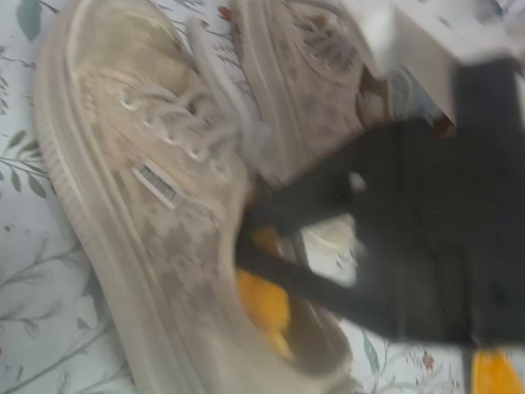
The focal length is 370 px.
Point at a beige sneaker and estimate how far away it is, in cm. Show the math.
Position in the image: (137, 135)
Edges: (89, 257), (248, 185)
Apparent size = √((248 − 89)² + (257 − 185)²) = 175 px
Actual size ≈ 8.3 cm
Distance from the camera = focal length × actual size / apparent size = 370 × 8.3 / 175 = 17.5 cm
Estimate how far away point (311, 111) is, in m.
0.261
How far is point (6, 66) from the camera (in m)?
0.214
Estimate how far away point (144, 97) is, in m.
0.193
